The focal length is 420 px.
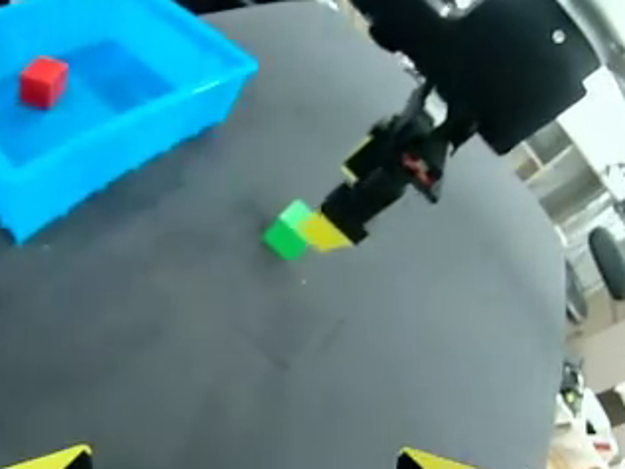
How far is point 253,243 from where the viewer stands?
31.2 centimetres

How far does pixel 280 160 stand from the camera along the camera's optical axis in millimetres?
385

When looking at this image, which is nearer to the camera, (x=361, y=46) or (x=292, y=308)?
(x=292, y=308)

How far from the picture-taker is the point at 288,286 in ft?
1.011

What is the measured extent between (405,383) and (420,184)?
7.91 inches

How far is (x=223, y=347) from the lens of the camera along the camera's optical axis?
0.252m

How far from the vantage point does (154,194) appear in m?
0.287

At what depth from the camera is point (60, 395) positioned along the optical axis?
179mm

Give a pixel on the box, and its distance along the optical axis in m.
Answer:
(89,144), 0.200 m

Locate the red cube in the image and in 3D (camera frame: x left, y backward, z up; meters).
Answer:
(42,83), at (0.194, -0.251, 0.123)

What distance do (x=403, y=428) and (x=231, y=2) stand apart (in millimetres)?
1069

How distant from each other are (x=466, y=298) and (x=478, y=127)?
0.295 metres

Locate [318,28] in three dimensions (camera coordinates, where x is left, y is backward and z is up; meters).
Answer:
(-0.021, -0.638, 0.346)

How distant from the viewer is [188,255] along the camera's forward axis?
0.901ft

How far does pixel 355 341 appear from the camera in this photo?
12.46 inches

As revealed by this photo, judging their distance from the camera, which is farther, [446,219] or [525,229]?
[525,229]

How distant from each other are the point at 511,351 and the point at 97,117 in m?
0.494

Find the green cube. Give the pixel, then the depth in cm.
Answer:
[286, 233], 30.7 cm

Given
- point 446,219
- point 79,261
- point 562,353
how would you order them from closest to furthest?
point 79,261 → point 446,219 → point 562,353

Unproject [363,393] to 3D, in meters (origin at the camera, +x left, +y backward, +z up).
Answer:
(-0.041, -0.294, -0.117)
